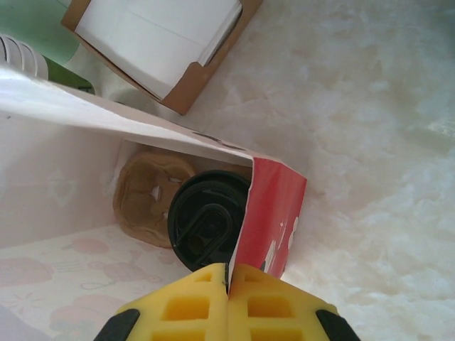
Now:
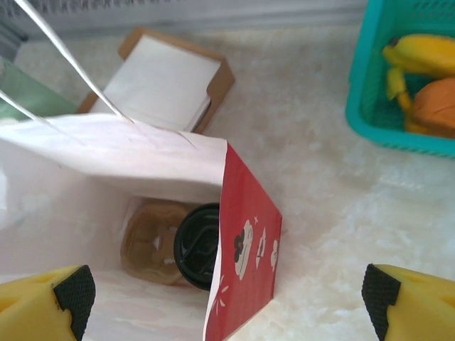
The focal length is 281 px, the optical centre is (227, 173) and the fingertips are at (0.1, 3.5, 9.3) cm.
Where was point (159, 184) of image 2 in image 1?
[157, 139]
